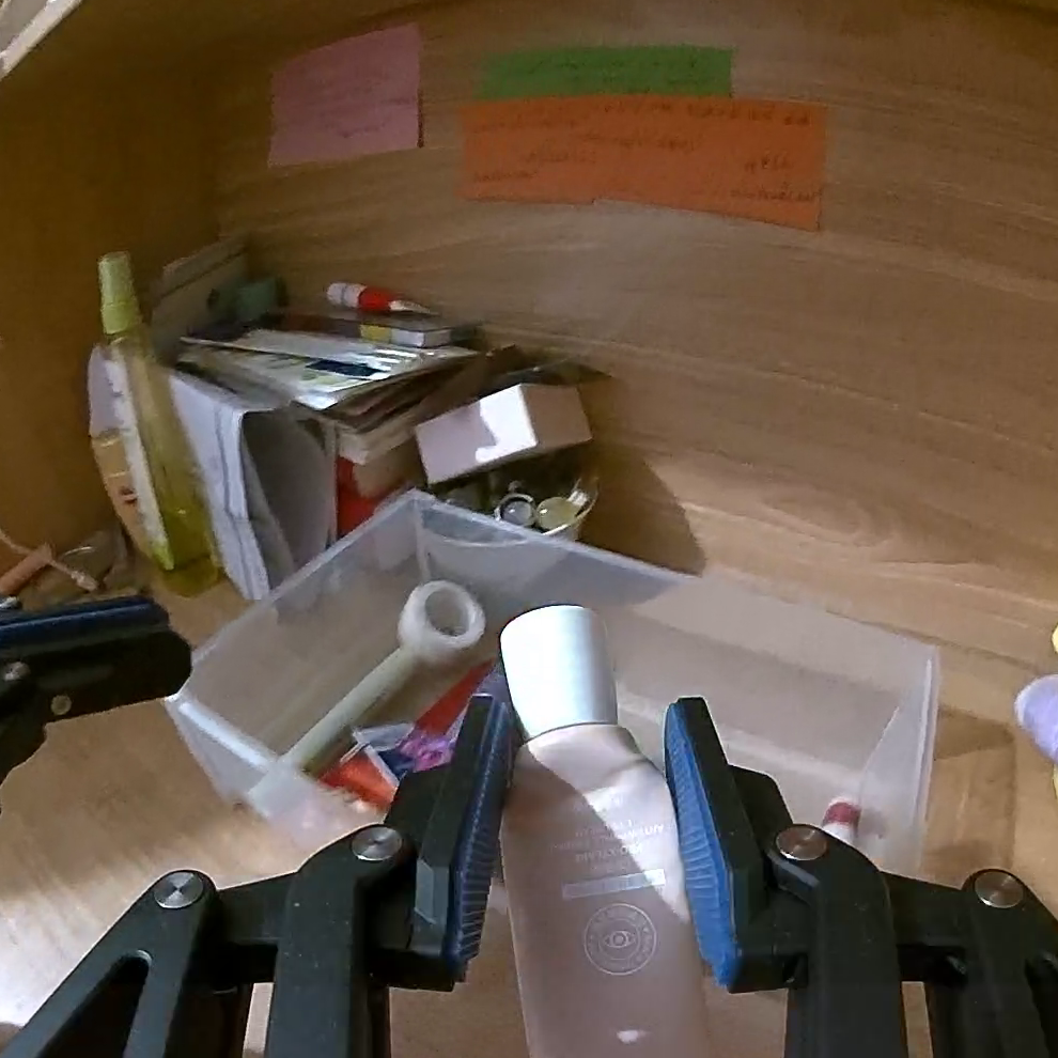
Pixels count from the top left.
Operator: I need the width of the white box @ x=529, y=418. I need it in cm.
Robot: 3.5cm
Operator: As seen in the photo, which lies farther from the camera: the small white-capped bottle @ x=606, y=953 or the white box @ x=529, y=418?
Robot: The white box
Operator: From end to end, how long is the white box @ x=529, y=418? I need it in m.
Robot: 0.096m
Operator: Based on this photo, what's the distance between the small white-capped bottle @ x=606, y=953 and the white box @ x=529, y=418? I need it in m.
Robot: 0.272m
